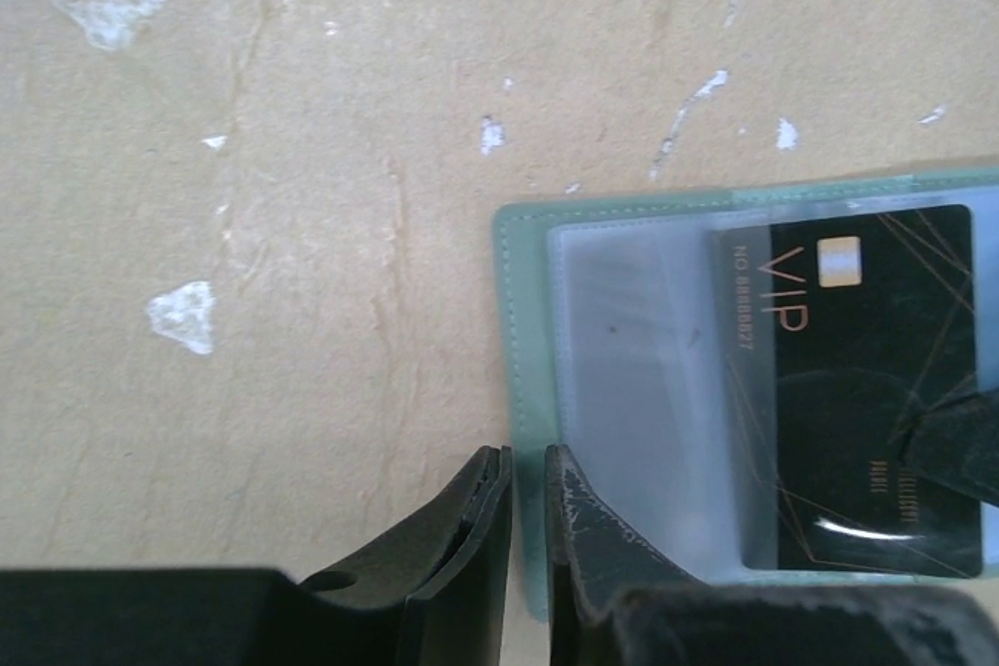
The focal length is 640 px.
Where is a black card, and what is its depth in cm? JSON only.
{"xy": [848, 287], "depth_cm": 14.9}
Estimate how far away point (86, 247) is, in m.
0.149
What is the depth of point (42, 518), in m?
0.157
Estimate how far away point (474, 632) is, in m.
0.085
